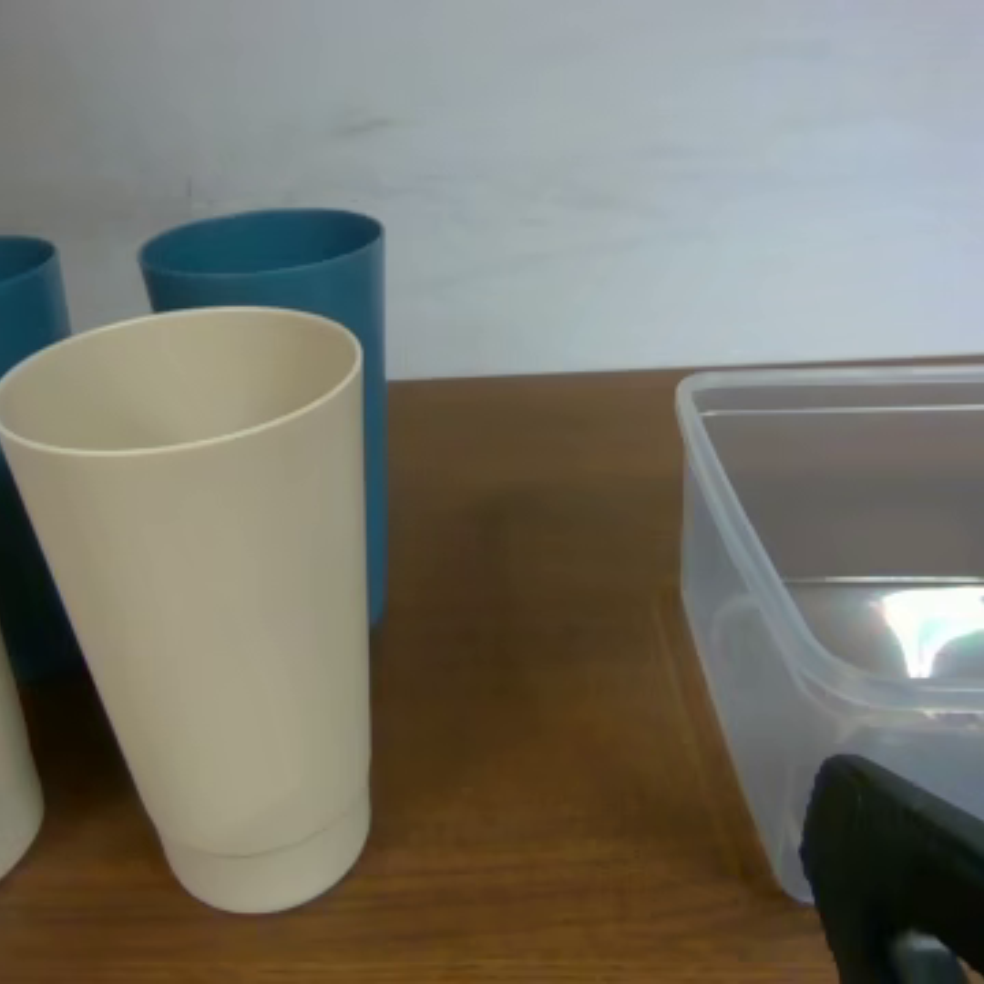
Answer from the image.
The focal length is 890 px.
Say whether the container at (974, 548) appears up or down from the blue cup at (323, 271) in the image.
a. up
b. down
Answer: b. down
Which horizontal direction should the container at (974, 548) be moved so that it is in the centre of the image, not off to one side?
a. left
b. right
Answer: a. left
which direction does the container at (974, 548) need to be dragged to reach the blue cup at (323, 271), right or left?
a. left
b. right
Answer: a. left
